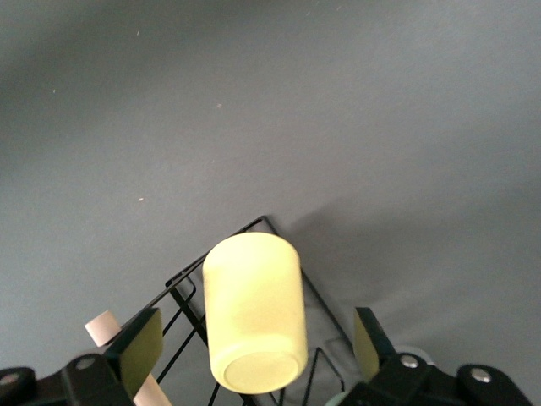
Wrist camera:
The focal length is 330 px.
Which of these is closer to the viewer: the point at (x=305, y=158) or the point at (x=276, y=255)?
The point at (x=276, y=255).
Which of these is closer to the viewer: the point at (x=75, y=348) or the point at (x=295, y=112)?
The point at (x=295, y=112).
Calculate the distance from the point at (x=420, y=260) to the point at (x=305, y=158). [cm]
~14.9 cm.
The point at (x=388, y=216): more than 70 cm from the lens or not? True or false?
False.
